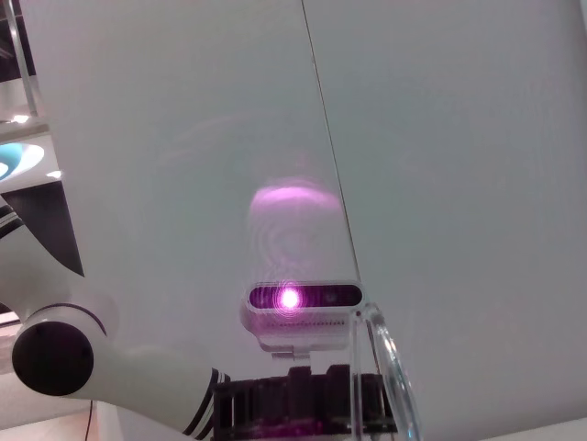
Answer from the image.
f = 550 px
Input: Out of the surface at (x=293, y=137) and the surface at (x=40, y=299), which one is the farther away? Answer in a sentence.
Output: Ranking the surface at (x=293, y=137) and the surface at (x=40, y=299) by depth, the farther comes out as the surface at (x=293, y=137).
Input: How far away does the surface at (x=61, y=316) sit from the point where this was shot? Answer in a sentence.
Output: The range from the camera to the surface at (x=61, y=316) is 16.4 inches.
Input: Say the depth of the surface at (x=87, y=209). Answer in a sentence.
Output: The range from the camera to the surface at (x=87, y=209) is 30.6 inches.
Input: What is the depth value of the surface at (x=313, y=135)? Answer in a sentence.
Output: The distance from the camera to the surface at (x=313, y=135) is 30.8 inches.
Input: Let me know the depth of the surface at (x=470, y=60). Answer in a sentence.
Output: The surface at (x=470, y=60) has a depth from the camera of 30.9 inches.
